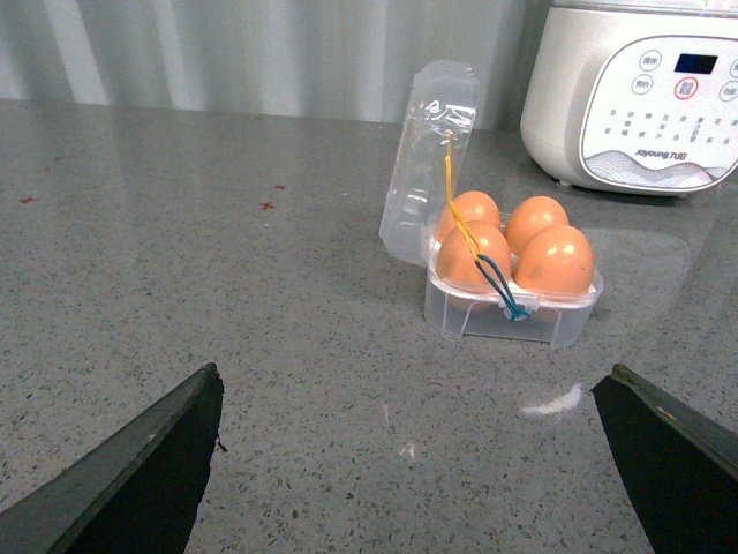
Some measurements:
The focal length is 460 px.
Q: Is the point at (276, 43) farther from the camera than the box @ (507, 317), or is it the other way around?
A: the point at (276, 43)
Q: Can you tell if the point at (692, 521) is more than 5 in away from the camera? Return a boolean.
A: false
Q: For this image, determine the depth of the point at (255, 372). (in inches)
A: 9.3 in
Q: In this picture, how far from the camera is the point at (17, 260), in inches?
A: 12.6 in
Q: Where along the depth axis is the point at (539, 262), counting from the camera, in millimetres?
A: 251 mm
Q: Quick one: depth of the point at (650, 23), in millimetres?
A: 383 mm
